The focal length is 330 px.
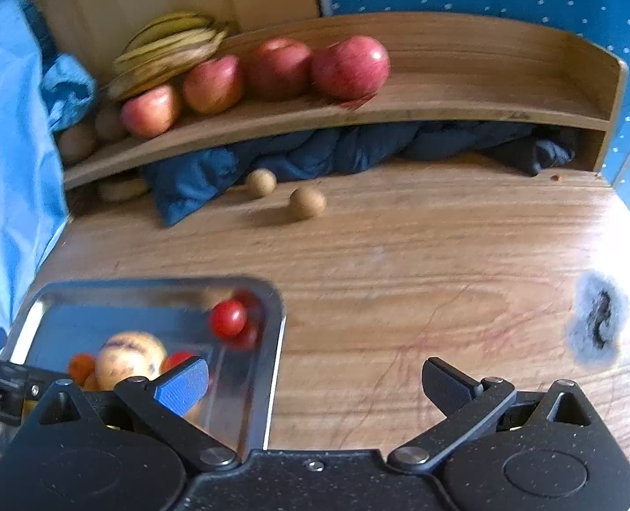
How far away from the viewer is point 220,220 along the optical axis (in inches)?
11.99

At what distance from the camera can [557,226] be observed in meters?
0.228

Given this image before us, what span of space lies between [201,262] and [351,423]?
0.598 feet

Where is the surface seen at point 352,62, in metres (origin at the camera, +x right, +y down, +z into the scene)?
(0.031, -0.161, 0.242)

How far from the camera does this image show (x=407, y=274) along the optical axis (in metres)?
0.228

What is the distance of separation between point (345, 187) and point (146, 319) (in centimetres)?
20.9

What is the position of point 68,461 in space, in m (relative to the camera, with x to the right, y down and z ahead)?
(-0.048, 0.038, 0.041)

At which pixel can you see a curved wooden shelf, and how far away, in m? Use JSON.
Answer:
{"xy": [444, 104], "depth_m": 0.254}

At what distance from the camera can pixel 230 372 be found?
7.99 inches

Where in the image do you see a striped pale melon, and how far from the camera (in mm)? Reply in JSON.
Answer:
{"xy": [131, 359], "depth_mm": 170}

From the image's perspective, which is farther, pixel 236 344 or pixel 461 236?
pixel 461 236

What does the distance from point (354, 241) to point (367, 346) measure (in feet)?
0.292

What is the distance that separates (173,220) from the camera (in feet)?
1.030

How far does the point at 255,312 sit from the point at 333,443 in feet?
0.337

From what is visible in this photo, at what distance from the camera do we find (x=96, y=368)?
0.565 feet

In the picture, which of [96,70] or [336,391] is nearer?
[336,391]

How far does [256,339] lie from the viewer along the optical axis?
0.702 feet

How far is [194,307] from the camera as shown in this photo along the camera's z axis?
0.787 ft

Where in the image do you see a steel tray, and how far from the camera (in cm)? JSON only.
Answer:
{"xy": [273, 343], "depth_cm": 19.8}

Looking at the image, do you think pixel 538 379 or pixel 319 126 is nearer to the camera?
pixel 538 379
